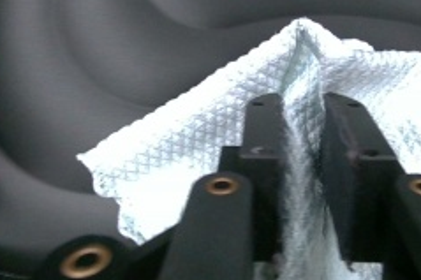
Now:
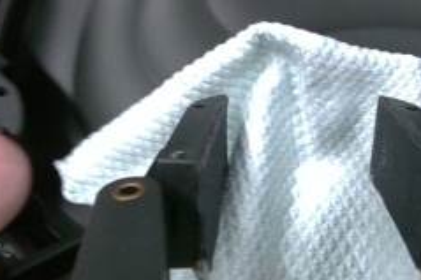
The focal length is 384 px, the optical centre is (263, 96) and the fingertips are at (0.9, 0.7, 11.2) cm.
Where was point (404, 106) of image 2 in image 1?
[347, 102]
